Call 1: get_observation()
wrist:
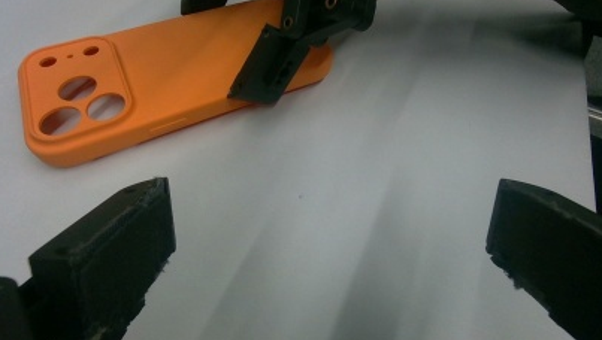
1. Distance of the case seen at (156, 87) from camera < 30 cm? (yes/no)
yes
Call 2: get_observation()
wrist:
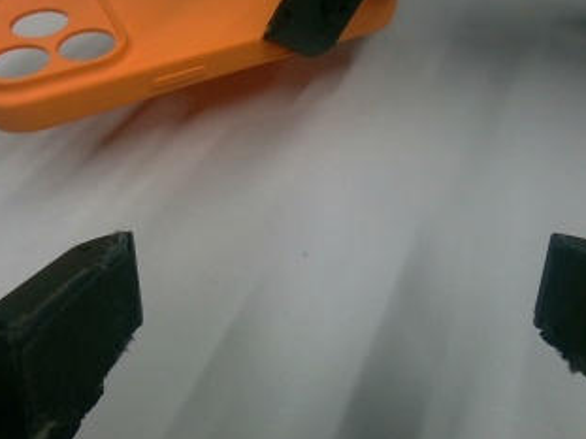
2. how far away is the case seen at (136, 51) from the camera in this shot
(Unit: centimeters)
approx. 12.9 cm
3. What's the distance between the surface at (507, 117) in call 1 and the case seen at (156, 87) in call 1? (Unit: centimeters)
approx. 19.3 cm
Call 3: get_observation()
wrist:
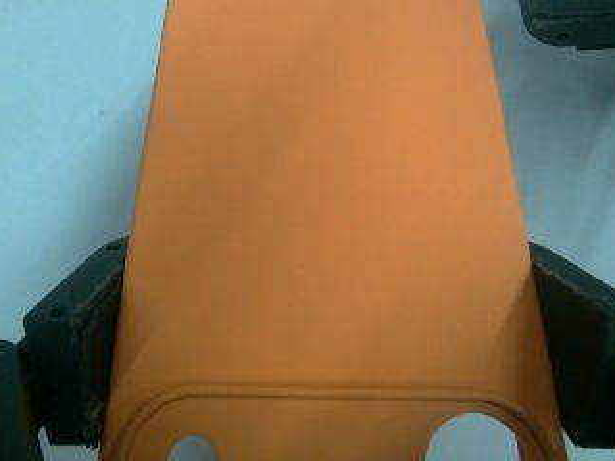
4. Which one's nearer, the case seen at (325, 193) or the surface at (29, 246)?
the case seen at (325, 193)
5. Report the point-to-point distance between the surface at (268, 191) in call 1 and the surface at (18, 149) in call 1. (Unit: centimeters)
approx. 11.8 cm
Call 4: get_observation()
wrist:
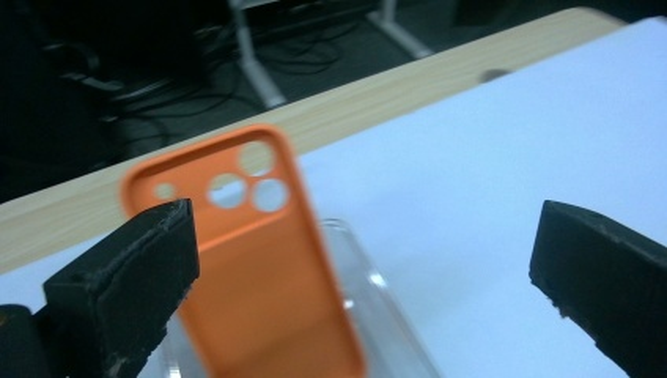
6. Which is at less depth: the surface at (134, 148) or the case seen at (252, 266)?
the case seen at (252, 266)
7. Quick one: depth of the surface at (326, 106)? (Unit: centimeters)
approx. 39.0 cm
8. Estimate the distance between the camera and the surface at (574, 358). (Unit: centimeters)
approx. 20.6 cm
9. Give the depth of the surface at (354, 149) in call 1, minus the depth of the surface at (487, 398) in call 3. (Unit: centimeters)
9.4 cm
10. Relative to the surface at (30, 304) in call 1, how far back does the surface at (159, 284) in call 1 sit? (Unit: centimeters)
approx. 7.1 cm
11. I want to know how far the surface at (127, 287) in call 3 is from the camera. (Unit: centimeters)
approx. 7.2 cm
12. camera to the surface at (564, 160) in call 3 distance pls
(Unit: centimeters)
approx. 17.2 cm
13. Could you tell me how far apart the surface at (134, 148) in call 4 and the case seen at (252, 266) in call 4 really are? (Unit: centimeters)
approx. 136.4 cm
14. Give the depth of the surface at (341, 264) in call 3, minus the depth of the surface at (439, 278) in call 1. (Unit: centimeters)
-5.8 cm
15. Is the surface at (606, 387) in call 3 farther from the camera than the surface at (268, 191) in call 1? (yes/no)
no
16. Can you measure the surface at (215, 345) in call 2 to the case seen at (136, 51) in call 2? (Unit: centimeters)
approx. 9.5 cm
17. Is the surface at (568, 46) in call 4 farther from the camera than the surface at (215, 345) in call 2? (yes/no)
yes
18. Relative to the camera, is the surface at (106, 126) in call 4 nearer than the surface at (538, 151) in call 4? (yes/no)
no
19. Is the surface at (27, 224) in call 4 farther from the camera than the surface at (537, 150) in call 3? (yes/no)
yes
